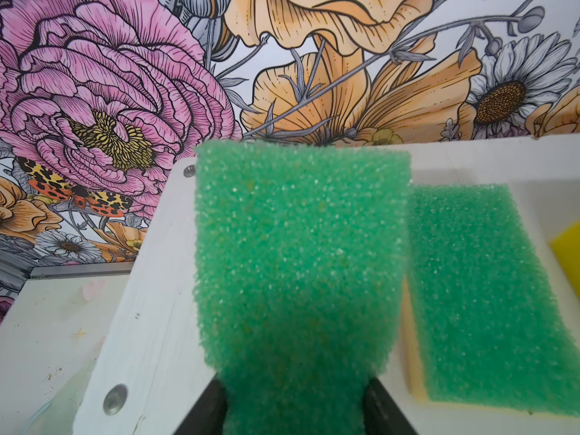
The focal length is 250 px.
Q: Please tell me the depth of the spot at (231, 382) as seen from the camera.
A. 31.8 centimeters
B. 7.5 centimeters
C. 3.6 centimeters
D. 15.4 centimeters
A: B. 7.5 centimeters
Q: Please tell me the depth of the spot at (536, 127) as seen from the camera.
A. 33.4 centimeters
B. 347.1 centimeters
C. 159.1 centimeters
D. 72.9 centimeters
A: A. 33.4 centimeters
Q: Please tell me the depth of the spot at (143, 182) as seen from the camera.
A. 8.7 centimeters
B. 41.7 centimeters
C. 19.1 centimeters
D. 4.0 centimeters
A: B. 41.7 centimeters
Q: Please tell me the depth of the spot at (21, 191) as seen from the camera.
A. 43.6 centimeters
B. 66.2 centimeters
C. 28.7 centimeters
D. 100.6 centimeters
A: A. 43.6 centimeters
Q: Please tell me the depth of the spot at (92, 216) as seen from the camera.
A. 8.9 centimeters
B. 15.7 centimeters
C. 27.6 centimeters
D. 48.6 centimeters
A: D. 48.6 centimeters
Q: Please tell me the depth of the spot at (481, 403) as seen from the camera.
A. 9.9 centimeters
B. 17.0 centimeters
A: A. 9.9 centimeters
